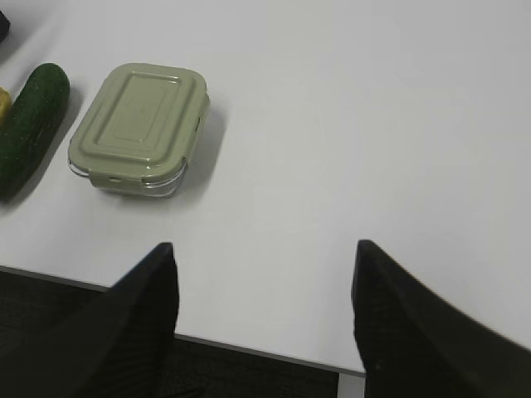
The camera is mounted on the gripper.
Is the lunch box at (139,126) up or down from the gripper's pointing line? Down.
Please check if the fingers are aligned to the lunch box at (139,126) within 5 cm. No.
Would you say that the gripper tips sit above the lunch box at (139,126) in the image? No.
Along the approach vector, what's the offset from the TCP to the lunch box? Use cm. 26.3 cm.
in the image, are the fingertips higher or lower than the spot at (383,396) Higher.
